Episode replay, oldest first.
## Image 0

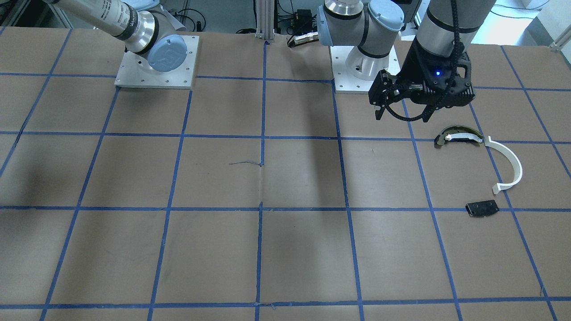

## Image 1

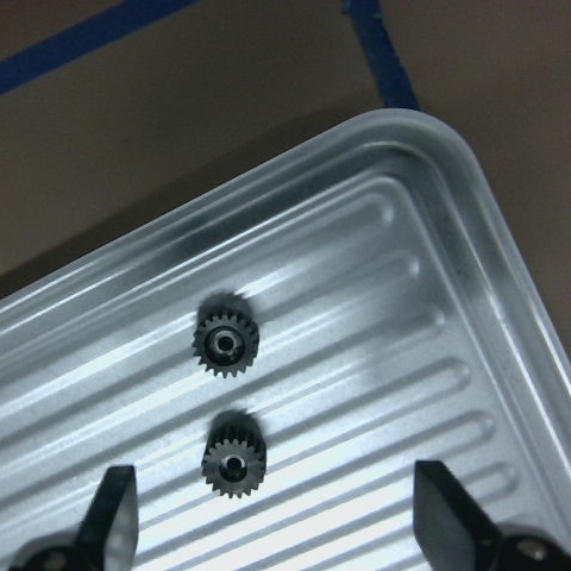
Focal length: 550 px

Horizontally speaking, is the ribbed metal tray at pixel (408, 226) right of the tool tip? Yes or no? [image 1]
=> yes
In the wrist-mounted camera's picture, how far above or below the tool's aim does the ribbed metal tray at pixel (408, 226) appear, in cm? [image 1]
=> 7.4 cm up
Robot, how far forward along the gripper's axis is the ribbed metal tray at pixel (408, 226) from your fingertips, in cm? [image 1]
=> 2.9 cm
